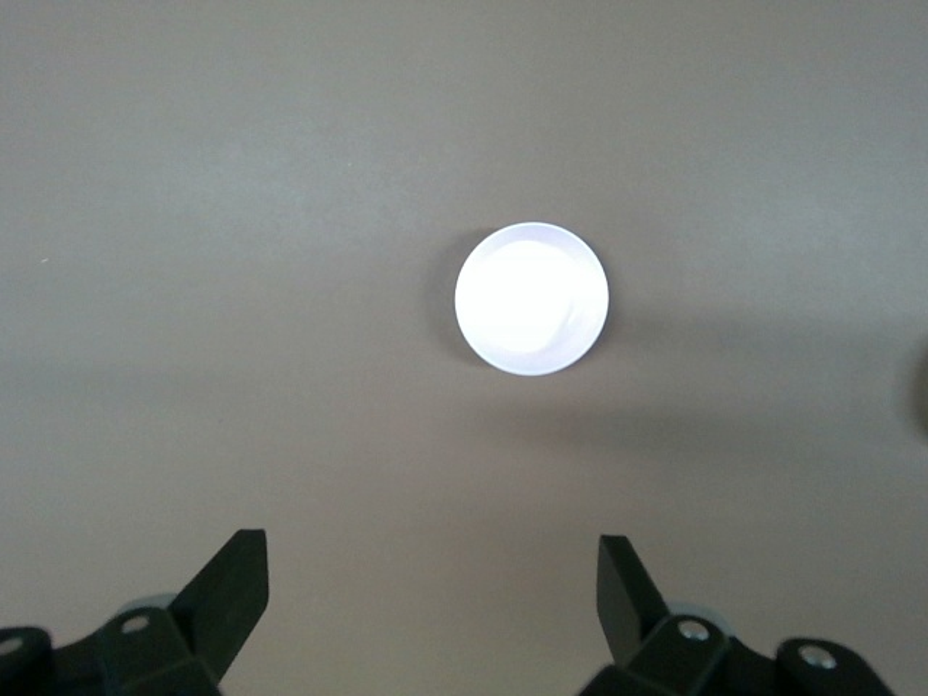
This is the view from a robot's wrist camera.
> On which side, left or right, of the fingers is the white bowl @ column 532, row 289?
right
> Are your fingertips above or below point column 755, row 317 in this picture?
below
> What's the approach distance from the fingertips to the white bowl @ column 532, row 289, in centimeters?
32.7
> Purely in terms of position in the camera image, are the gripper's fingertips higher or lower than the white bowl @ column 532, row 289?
lower
